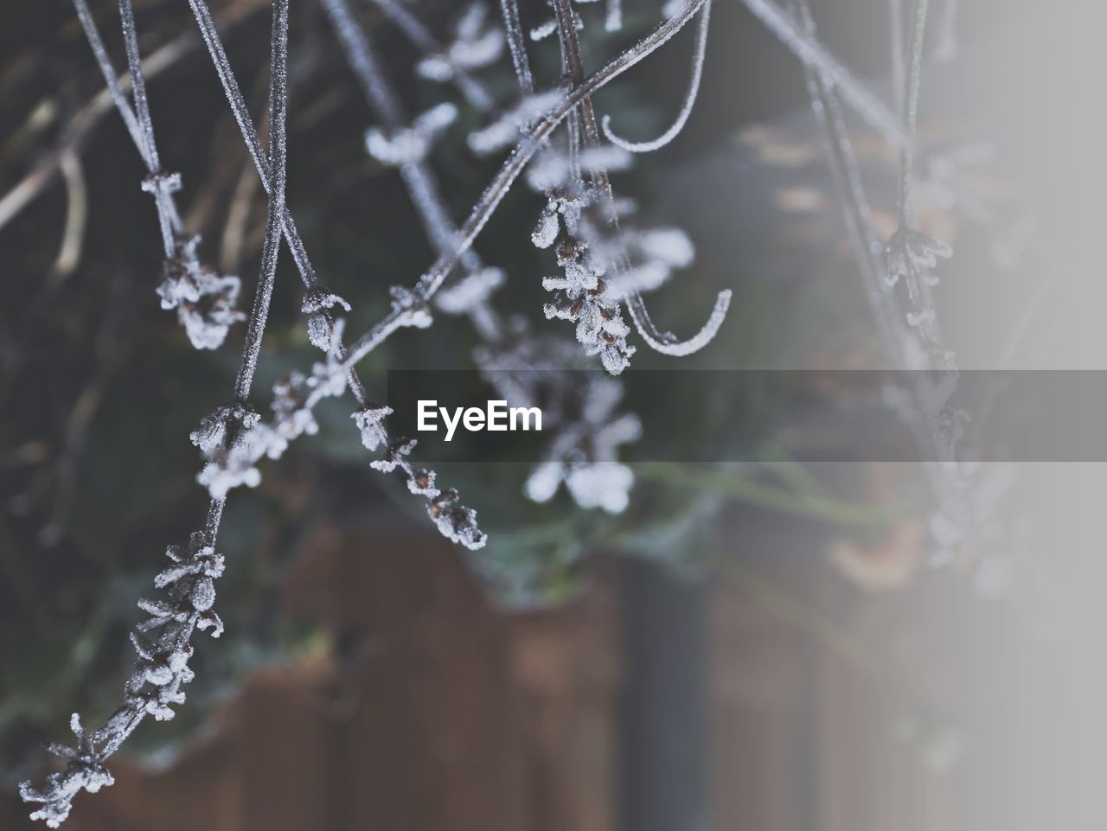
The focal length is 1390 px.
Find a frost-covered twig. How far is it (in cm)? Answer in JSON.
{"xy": [186, 559], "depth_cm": 19.1}
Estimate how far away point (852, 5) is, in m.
0.275
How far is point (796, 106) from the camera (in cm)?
28.5
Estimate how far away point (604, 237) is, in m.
0.194
